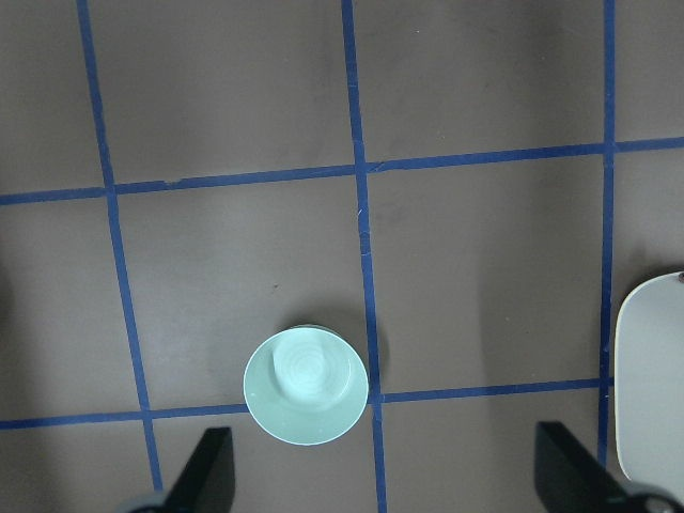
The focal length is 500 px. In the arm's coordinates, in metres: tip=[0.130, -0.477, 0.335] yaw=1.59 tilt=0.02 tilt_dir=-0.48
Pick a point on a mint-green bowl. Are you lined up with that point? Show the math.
Mint-green bowl: at (306, 385)
Spot straight below the gripper: (361, 276)
Gap right in the picture ≈ -0.059 m
Gap up in the picture ≈ -0.114 m
Picture right, in the arm's axes = (cos(yaw), sin(yaw)) = (cos(1.59), sin(1.59)) = (-0.019, 1.000)
Picture up, in the arm's axes = (-sin(yaw), cos(yaw)) = (-1.000, -0.019)
Move = gap right * picture right + gap up * picture up = -0.059 * (-0.019, 1.000) + (-0.114) * (-1.000, -0.019) = (0.115, -0.057) m
Goal = tip + move = (0.130, -0.477) + (0.115, -0.057) = (0.245, -0.534) m
Distance to move = sqrt(0.115^2 + (-0.057)^2) = 0.128 m
Lined up (within 0.02 m)? 0.128 >= 0.02, so no
